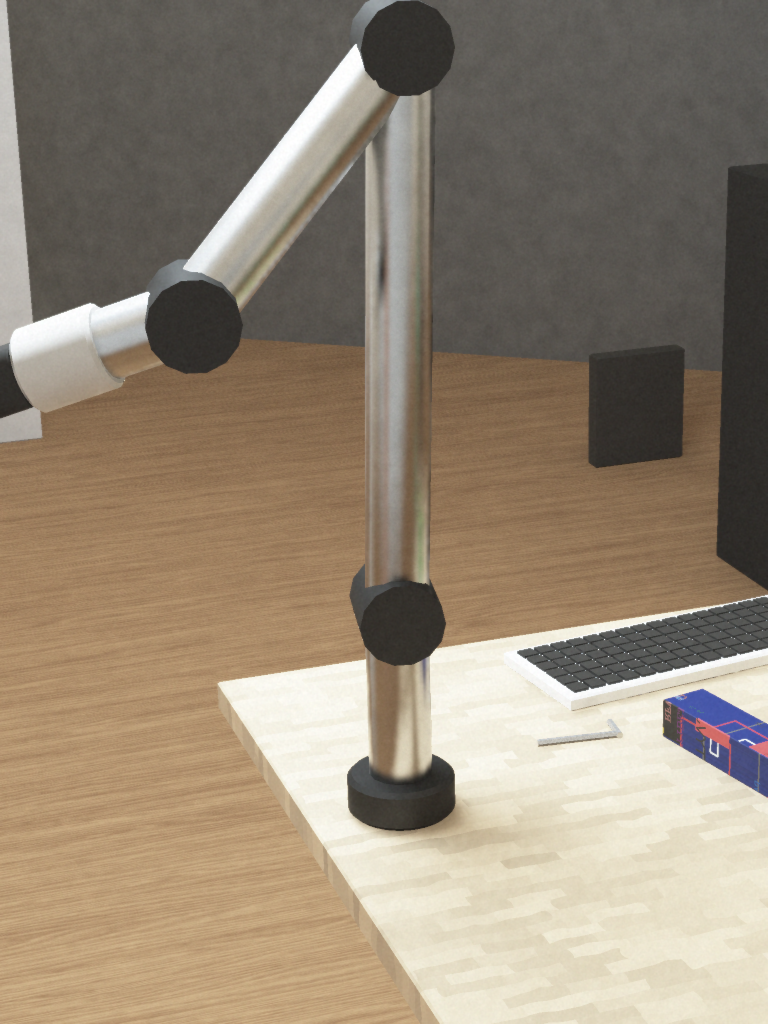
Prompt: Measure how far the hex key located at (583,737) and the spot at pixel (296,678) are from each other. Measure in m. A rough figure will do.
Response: Around 0.3 m.

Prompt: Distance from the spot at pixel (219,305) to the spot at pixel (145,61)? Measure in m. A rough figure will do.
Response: Somewhere around 4.6 m.

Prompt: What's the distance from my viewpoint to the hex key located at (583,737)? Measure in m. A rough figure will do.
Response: 1.9 m from the camera.

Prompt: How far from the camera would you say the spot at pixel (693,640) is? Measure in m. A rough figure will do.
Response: Depth: 2.0 m.

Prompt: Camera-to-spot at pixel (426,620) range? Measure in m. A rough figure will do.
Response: 1.6 m.

